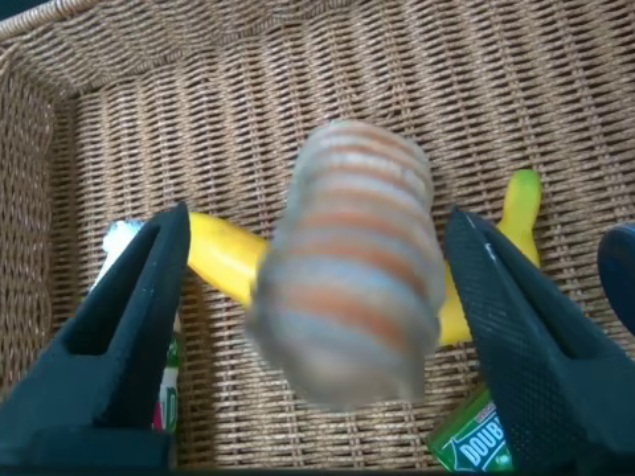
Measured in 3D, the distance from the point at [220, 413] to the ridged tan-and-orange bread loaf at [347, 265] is 0.130 metres.
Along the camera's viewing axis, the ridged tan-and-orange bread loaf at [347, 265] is 0.146 metres out.
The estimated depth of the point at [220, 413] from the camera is 0.224 metres.
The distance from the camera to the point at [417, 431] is 0.204 metres.
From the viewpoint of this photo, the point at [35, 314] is 0.243 metres away.
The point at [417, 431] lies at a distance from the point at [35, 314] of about 0.223 metres.
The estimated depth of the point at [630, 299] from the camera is 0.181 metres.
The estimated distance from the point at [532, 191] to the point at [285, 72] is 0.156 metres.
